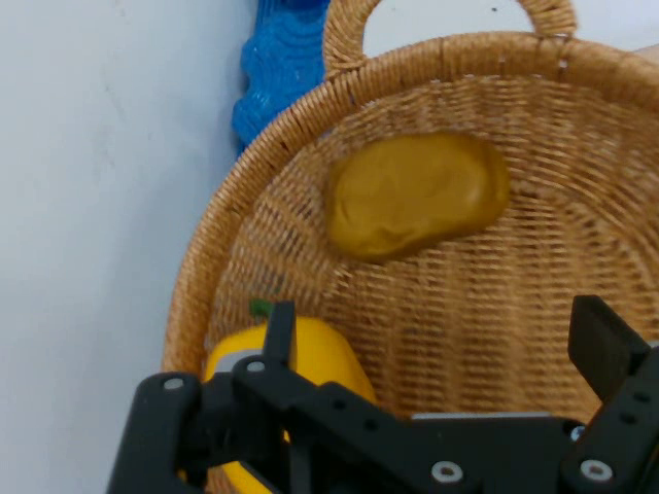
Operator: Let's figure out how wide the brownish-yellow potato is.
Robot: 0.054 meters
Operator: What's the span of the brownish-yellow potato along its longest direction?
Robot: 0.087 meters
